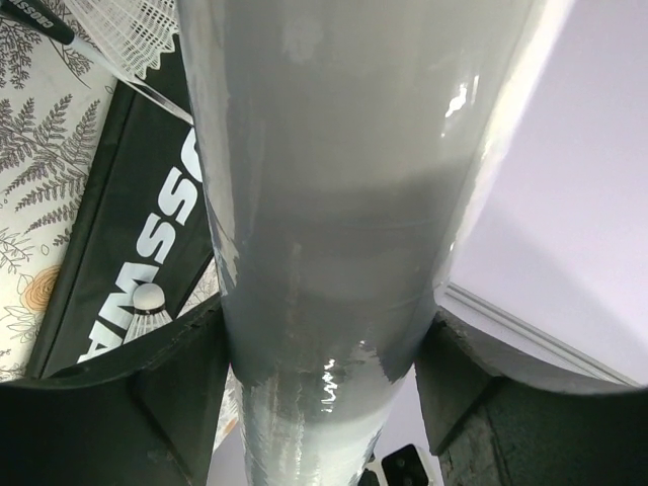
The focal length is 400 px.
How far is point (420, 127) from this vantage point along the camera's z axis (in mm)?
64

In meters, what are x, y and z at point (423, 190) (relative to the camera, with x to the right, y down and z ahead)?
(0.018, -0.010, 0.073)

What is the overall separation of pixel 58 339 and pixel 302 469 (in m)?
0.247

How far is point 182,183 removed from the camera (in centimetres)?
34.0

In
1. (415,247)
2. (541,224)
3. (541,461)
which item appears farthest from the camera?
(541,224)

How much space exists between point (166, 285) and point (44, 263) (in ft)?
0.420

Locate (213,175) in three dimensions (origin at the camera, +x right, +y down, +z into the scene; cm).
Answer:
(-2.3, -1.5, 8.2)

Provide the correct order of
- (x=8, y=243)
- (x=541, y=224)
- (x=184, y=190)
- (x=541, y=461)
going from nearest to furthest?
1. (x=541, y=461)
2. (x=8, y=243)
3. (x=184, y=190)
4. (x=541, y=224)

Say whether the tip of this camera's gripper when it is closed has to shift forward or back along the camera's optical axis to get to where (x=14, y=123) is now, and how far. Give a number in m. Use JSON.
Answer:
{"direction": "forward", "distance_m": 0.064}

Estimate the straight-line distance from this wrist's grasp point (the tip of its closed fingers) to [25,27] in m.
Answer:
0.204

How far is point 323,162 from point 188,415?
72 millimetres

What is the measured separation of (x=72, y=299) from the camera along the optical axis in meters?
0.291

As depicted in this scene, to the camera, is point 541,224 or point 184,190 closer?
point 184,190

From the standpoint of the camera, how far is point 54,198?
9.96 inches

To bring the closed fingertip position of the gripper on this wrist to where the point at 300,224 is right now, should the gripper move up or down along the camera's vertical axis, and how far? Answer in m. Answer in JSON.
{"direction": "up", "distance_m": 0.024}

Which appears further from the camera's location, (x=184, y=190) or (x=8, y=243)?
(x=184, y=190)

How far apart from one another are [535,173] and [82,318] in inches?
26.71

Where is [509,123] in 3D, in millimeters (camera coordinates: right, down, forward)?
(34, -23, 73)

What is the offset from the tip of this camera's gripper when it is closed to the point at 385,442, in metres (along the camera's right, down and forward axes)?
(0.135, 0.417, 0.723)

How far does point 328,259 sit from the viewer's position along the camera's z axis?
0.081 m

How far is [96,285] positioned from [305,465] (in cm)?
24.2

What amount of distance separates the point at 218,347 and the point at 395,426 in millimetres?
867

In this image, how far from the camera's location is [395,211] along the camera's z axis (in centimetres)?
7.4

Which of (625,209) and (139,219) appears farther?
(625,209)

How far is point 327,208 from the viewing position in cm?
7.3

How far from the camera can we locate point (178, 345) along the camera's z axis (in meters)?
0.092

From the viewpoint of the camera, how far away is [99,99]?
0.247 m
